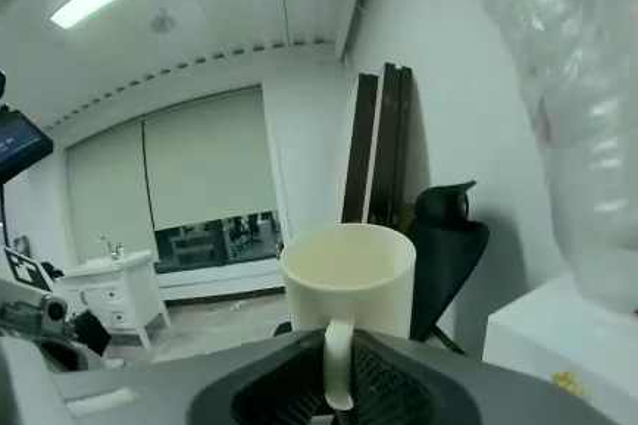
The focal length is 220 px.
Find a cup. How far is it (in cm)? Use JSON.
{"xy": [349, 274], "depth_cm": 13.9}
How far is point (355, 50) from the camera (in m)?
2.032
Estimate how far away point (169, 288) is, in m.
2.277
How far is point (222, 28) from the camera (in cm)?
166.7
